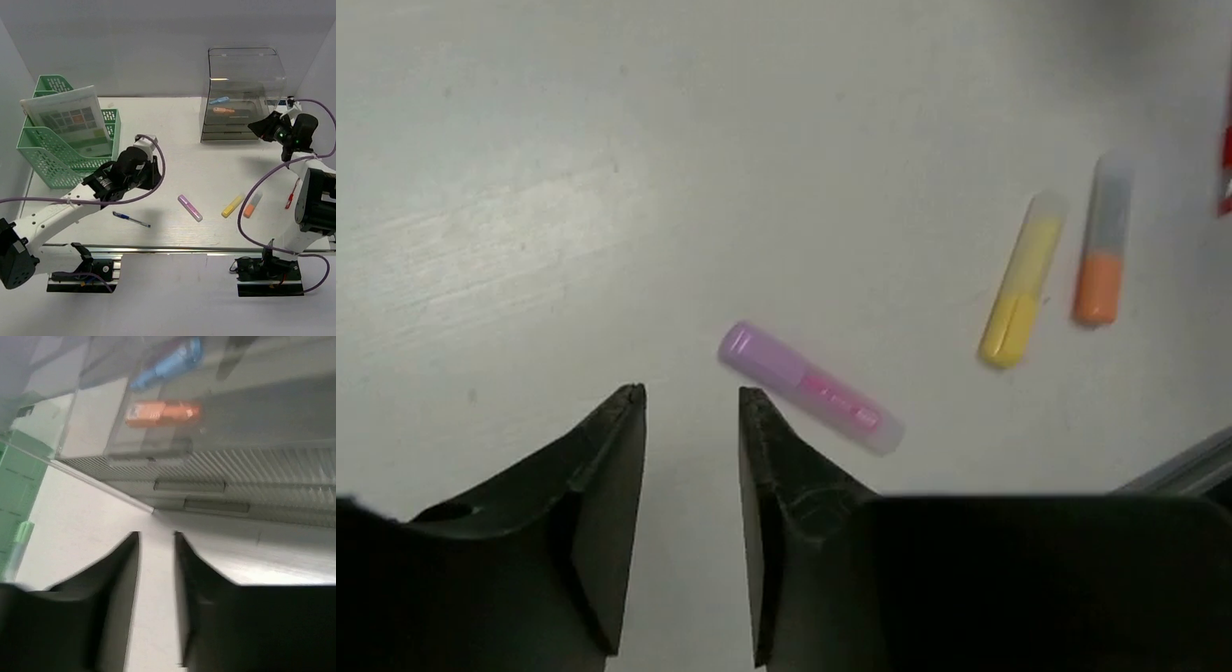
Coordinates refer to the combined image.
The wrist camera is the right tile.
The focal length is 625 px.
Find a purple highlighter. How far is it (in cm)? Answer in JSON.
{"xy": [807, 390], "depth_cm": 33.7}
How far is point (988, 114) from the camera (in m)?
0.40
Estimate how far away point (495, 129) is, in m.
0.31
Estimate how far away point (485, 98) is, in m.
0.31
